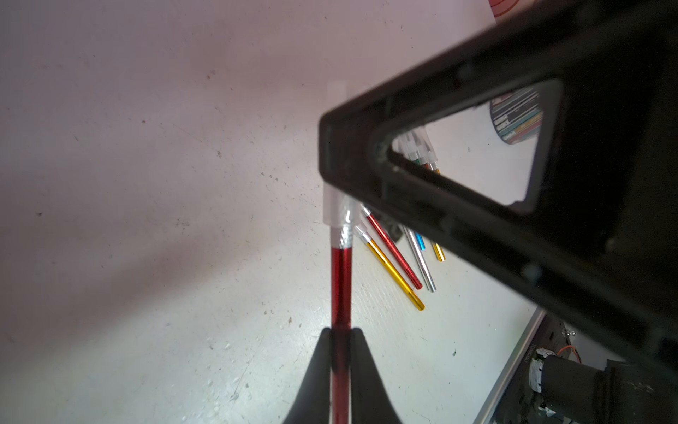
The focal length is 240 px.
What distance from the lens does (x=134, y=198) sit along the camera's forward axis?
145 mm

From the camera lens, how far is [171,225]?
0.500ft

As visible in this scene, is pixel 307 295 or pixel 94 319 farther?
pixel 307 295

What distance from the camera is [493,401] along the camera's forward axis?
280 mm

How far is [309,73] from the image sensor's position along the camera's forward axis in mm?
215

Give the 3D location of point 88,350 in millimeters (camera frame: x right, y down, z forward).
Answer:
(-137, 72, 128)

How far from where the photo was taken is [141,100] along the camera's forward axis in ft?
0.500

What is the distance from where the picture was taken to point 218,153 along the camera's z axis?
0.561 ft

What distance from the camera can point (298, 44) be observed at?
21.3 centimetres

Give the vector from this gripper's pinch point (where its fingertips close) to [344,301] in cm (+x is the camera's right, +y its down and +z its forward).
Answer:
(0.1, -1.7, -0.5)

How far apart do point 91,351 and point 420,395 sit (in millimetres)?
257

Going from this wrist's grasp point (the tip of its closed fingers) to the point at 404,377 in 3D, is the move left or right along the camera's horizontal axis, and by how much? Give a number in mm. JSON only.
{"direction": "right", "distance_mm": 61}

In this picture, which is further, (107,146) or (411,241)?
(411,241)

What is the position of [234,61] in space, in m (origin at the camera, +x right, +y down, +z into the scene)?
(-0.082, -0.107, 0.184)

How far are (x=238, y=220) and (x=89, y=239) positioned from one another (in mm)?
78

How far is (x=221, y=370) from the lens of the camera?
15.6 centimetres

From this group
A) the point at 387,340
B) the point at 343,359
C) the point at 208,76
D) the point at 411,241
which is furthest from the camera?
the point at 411,241

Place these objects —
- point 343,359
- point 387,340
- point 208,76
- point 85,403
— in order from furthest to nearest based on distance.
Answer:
1. point 387,340
2. point 208,76
3. point 85,403
4. point 343,359

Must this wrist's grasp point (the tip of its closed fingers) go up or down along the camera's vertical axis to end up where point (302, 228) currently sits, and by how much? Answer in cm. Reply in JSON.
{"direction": "up", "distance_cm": 3.5}

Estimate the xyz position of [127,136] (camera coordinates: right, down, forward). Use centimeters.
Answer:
(-13.2, -4.2, 14.7)

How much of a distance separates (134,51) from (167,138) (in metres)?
0.056

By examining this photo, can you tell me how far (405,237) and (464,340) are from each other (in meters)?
0.137

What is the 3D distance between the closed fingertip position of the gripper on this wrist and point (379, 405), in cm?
3.7

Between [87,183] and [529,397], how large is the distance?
0.492 metres

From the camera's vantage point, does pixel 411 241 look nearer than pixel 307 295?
No

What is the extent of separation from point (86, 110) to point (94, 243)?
0.240ft

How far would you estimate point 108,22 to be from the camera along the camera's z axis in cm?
14.9
